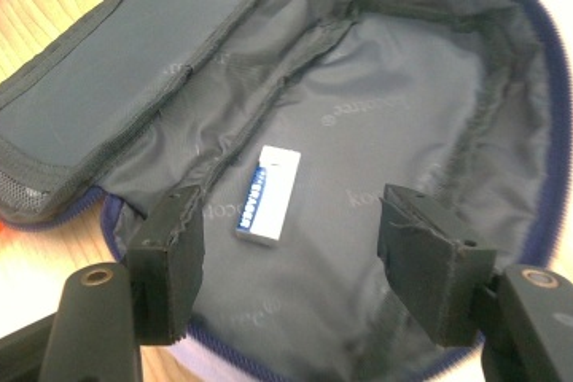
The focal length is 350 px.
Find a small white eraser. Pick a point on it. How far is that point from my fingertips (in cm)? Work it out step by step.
Where the fingertips would meet: pixel (289, 217), depth ≈ 11.2 cm
Small white eraser: pixel (268, 193), depth ≈ 14.9 cm
Forward = object depth - fingertip depth = 14.9 - 11.2 = 3.7 cm
Right of the fingertips ≈ -0.6 cm
Down from the fingertips ≈ -0.8 cm
Distance = √(forward² + right² + down²) = √(3.7² + (-0.6)² + (-0.8)²) = 3.8 cm
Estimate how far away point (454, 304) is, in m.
0.071
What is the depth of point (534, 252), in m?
0.117
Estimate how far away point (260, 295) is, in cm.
13.7
